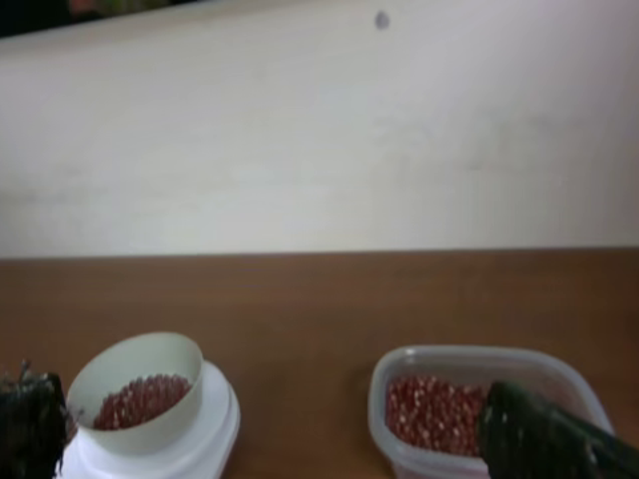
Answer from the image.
Sideways distance, fingertips to the white bowl at x=156, y=353?
(1) 13 centimeters right
(2) 13 centimeters left

(2) 13 centimeters left

Say the depth of the white bowl at x=156, y=353.
(1) 20 centimeters
(2) 65 centimeters
(3) 44 centimeters
(4) 30 centimeters

(3) 44 centimeters

